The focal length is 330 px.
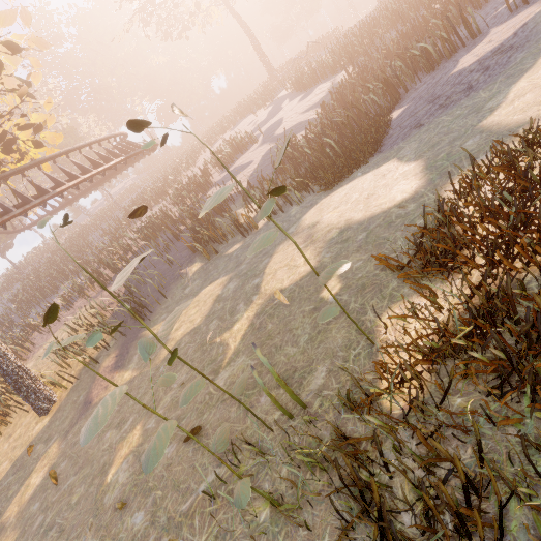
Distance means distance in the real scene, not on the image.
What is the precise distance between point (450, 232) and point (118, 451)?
6.68 meters

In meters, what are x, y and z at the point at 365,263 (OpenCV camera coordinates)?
(1.45, -0.12, 5.19)

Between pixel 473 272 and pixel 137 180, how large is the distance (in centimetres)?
7392

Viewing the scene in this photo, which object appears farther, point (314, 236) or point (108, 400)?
point (314, 236)

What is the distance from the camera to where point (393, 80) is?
1393cm

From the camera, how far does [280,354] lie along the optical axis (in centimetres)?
487

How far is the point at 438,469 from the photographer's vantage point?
96.4 inches

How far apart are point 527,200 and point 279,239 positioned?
6.20 m

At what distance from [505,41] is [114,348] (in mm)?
15111

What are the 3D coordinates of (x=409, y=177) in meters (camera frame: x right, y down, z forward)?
(2.64, -1.79, 6.51)

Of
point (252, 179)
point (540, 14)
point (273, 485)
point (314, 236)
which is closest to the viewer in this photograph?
point (273, 485)

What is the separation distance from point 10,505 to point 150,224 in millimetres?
15082

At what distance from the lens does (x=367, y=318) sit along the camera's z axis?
417cm

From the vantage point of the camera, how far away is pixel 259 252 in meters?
9.77

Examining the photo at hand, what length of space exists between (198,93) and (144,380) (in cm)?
6701

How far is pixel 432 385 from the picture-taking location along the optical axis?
2.94 meters

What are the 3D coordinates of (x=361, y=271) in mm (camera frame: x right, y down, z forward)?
(1357, 11, 5089)

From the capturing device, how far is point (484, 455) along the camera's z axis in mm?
2193

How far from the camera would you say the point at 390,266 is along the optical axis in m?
4.39

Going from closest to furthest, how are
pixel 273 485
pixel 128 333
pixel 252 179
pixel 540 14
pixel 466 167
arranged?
pixel 273 485, pixel 466 167, pixel 540 14, pixel 128 333, pixel 252 179

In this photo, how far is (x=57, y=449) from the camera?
8.98 m

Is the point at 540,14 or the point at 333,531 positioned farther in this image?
the point at 540,14

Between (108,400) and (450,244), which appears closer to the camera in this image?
(108,400)
